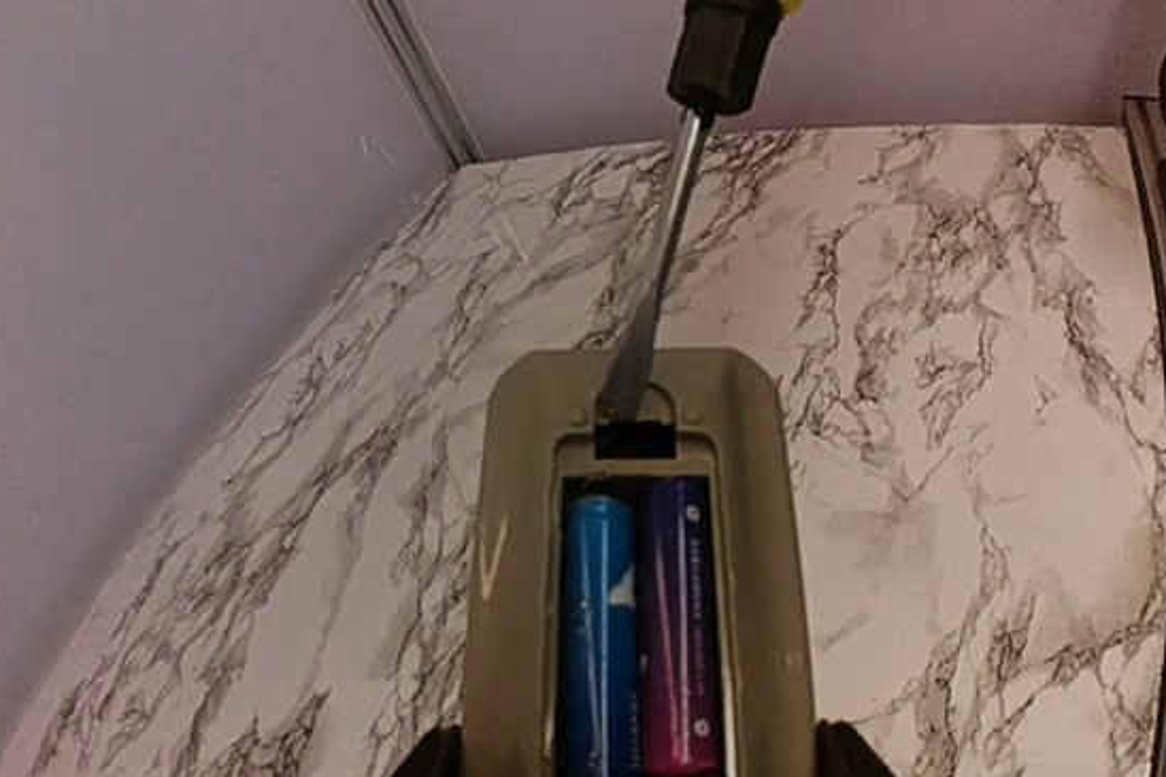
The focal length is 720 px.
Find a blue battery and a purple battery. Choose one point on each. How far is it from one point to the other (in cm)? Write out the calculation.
Blue battery: pixel (598, 756), depth ~ 8.2 cm
Purple battery: pixel (684, 709), depth ~ 8.5 cm
Difference in the image plane ~ 1.2 cm
Depth difference = 8.5 - 8.2 = 0.3 cm
Distance = sqrt(difference in the image plane**2 + depth difference**2) = sqrt(1.2**2 + 0.3**2) = 1.2 cm
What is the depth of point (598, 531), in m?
0.099
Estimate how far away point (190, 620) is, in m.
0.428
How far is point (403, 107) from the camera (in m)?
0.774
